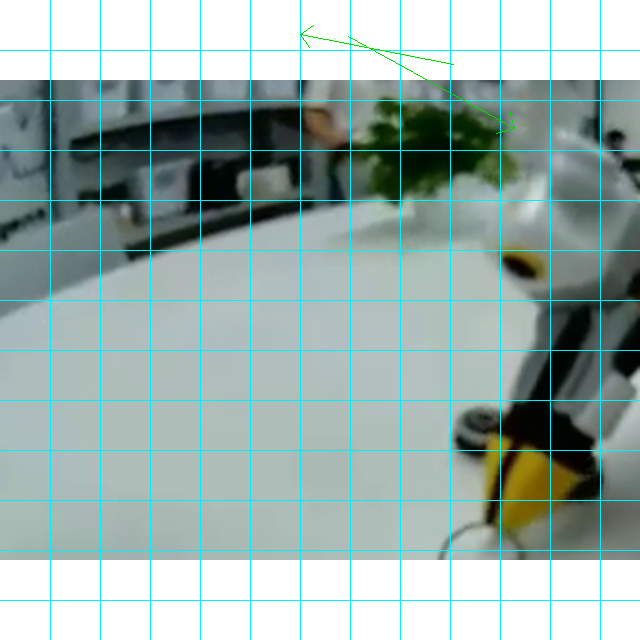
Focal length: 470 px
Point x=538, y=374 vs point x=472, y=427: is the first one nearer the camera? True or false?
true

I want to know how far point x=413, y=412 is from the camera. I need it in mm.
about 355 mm

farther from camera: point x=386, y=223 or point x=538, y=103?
point x=538, y=103

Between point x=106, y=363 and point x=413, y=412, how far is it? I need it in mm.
about 396 mm

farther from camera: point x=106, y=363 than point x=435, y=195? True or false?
false

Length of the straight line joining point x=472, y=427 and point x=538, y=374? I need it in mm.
about 77 mm

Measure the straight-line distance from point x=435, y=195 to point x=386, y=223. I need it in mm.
about 198 mm

